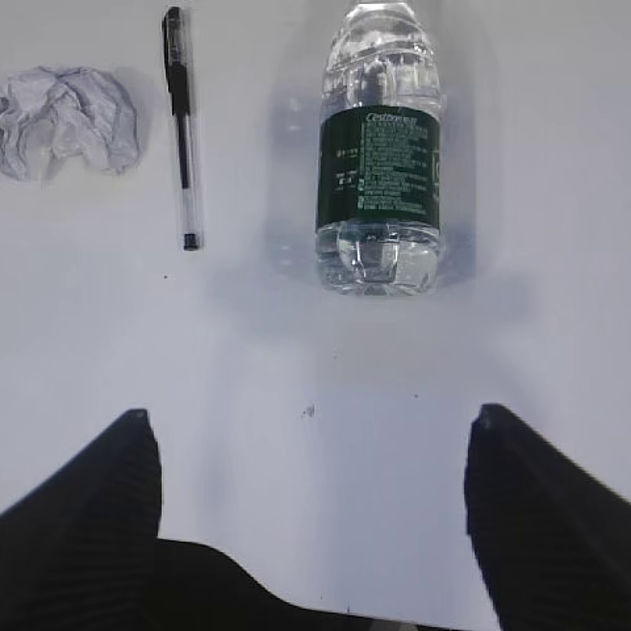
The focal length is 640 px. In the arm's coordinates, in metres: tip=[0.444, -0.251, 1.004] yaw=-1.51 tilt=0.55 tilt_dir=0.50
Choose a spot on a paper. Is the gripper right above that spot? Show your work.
Paper: at (62, 115)
Spot straight below the gripper: (407, 367)
Gap right in the image ≈ -0.187 m
Gap up in the image ≈ 0.140 m
Image right, in the arm's axes = (cos(yaw), sin(yaw)) = (cos(-1.51), sin(-1.51)) = (0.061, -0.998)
Image up, in the arm's axes = (-sin(yaw), cos(yaw)) = (0.998, 0.061)
Move = gap right × image right + gap up × image up = -0.187 × (0.061, -0.998) + 0.140 × (0.998, 0.061) = (0.128, 0.195) m
Target = tip + move = (0.444, -0.251) + (0.128, 0.195) = (0.572, -0.056) m
Distance to move = √(0.128² + 0.195²) = 0.233 m
Lined up (within 0.02 m)? 0.233 ≥ 0.02, so no
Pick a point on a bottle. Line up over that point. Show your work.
Bottle: at (380, 246)
Spot straight below the gripper: (407, 367)
Gap right in the image ≈ -0.007 m
Gap up in the image ≈ 0.057 m
Image right, in the arm's axes = (cos(yaw), sin(yaw)) = (cos(-1.51), sin(-1.51)) = (0.061, -0.998)
Image up, in the arm's axes = (-sin(yaw), cos(yaw)) = (0.998, 0.061)
Move = gap right × image right + gap up × image up = -0.007 × (0.061, -0.998) + 0.057 × (0.998, 0.061) = (0.056, 0.010) m
Target = tip + move = (0.444, -0.251) + (0.056, 0.010) = (0.500, -0.241) m
Distance to move = √(0.056² + 0.010²) = 0.057 m
Lined up already (within 0.02 m)? 0.057 ≥ 0.02, so no
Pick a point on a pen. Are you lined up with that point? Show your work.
Pen: at (172, 23)
Spot straight below the gripper: (407, 367)
Gap right in the image ≈ -0.138 m
Gap up in the image ≈ 0.204 m
Image right, in the arm's axes = (cos(yaw), sin(yaw)) = (cos(-1.51), sin(-1.51)) = (0.061, -0.998)
Image up, in the arm's axes = (-sin(yaw), cos(yaw)) = (0.998, 0.061)
Move = gap right × image right + gap up × image up = -0.138 × (0.061, -0.998) + 0.204 × (0.998, 0.061) = (0.195, 0.150) m
Target = tip + move = (0.444, -0.251) + (0.195, 0.150) = (0.639, -0.101) m
Distance to move = √(0.195² + 0.150²) = 0.246 m
Lined up (within 0.02 m)? 0.246 ≥ 0.02, so no
